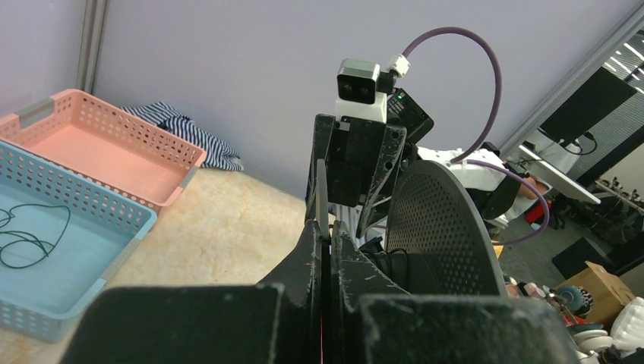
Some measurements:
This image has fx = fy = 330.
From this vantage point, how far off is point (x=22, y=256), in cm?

47.3cm

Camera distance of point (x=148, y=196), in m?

0.667m

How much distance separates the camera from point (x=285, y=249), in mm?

759mm

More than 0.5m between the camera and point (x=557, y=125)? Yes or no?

Yes

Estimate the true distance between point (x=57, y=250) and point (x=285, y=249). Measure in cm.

41.4cm

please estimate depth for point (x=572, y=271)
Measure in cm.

344.1cm

